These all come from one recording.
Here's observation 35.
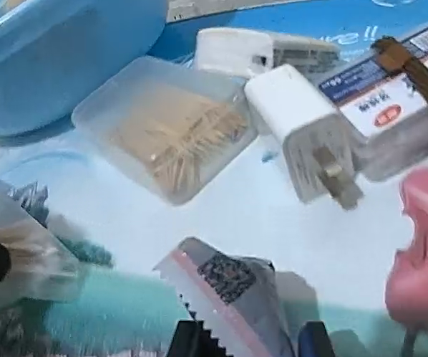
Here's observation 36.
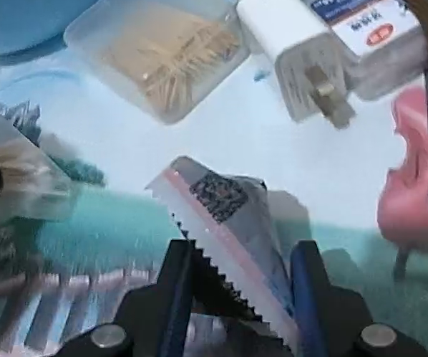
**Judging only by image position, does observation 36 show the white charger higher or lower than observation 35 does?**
Higher.

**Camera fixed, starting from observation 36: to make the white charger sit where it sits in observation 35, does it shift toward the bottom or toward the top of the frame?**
Toward the bottom.

